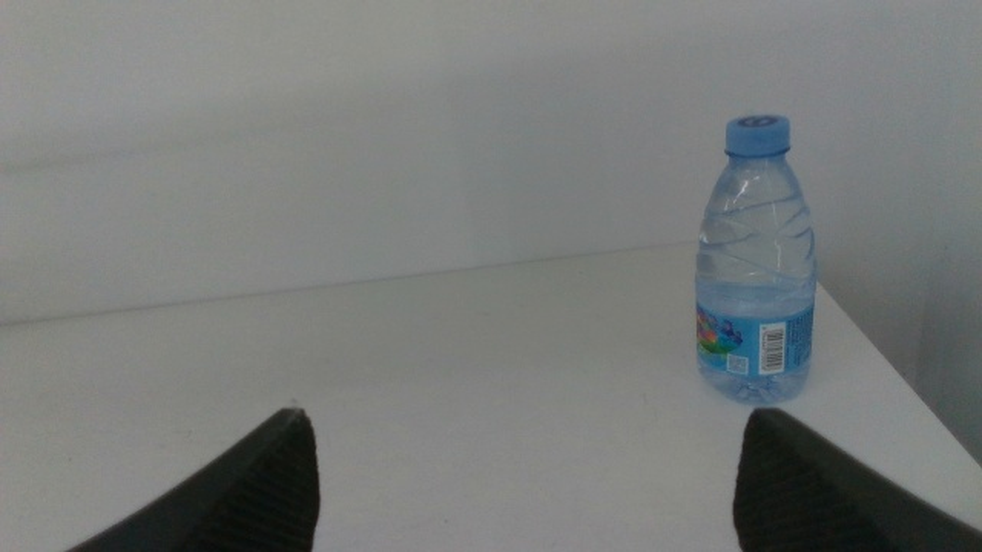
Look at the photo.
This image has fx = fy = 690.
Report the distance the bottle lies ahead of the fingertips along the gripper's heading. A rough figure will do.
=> 257 mm more.
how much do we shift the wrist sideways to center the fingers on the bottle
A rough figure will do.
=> Estimate: 136 mm to the right.
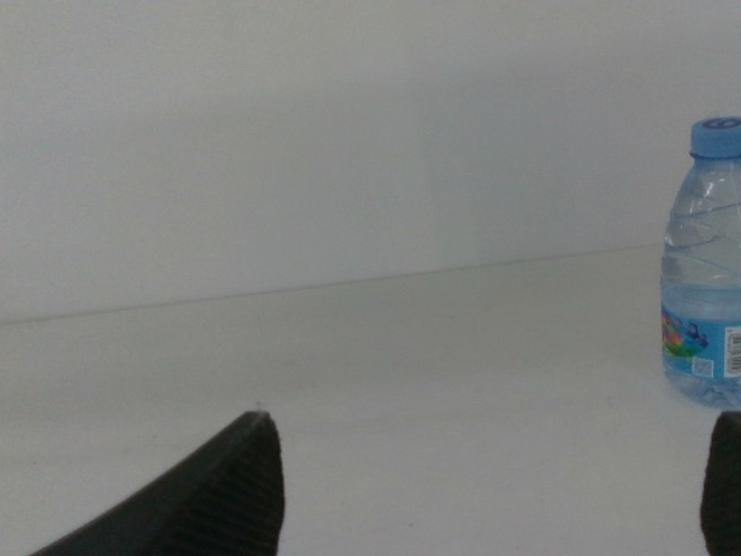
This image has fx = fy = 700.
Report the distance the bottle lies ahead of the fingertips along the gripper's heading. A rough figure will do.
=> 257 mm more.
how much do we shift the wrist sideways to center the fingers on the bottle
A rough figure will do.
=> Estimate: 136 mm to the right.
